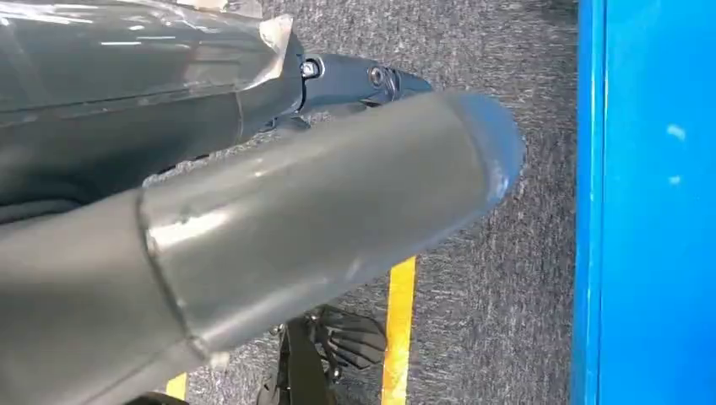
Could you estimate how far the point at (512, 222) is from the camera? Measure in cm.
44.3
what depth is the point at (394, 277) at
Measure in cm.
46.5
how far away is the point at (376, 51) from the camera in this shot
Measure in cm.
46.0
